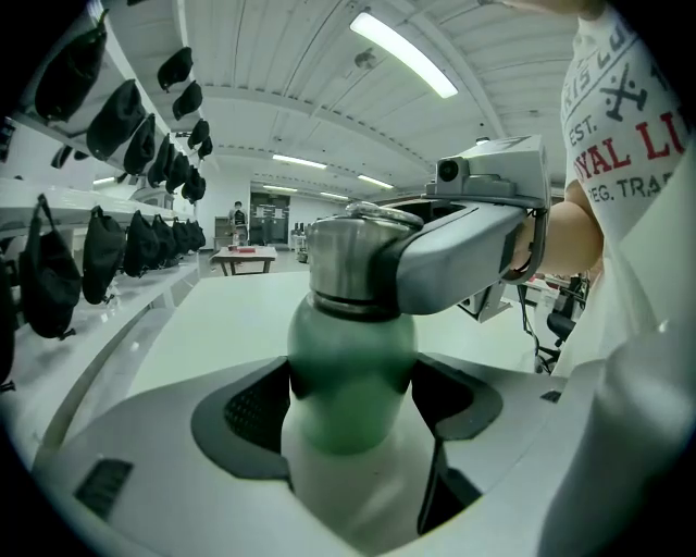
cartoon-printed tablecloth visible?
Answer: no
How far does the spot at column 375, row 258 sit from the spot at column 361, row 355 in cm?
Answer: 4.7
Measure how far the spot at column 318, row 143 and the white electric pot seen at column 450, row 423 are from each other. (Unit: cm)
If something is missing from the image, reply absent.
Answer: absent
